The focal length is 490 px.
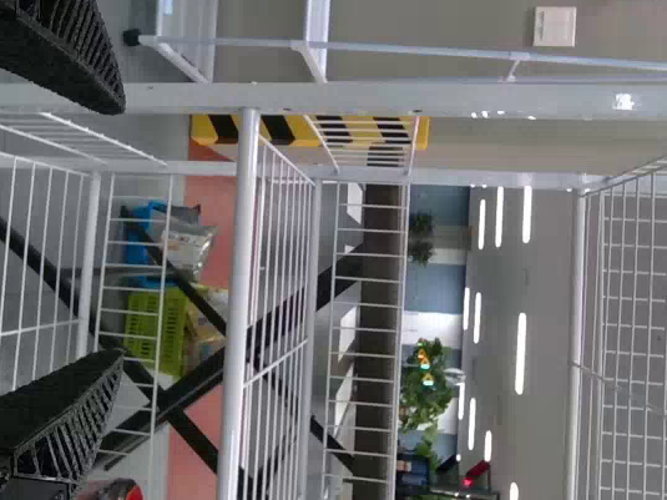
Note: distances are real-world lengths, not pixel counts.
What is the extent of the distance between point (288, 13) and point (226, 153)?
55.1 cm

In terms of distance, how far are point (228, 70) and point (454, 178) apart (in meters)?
1.321

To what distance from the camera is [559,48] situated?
1476mm

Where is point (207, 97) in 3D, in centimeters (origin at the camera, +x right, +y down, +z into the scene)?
(-7.6, -9.2, 28.9)

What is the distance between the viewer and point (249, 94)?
288mm

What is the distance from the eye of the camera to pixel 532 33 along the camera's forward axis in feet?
4.889

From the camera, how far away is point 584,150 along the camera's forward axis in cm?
155.1

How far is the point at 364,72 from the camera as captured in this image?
5.144 ft

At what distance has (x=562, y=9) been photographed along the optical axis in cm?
147.6

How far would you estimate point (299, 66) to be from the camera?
1.595 m

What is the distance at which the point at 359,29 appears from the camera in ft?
5.182

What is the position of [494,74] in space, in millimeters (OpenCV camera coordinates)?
(496, -543, 1502)

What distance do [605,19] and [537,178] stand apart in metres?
1.282

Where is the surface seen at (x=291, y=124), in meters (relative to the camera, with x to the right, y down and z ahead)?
(-0.140, -0.417, 1.601)

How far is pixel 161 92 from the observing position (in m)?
0.294
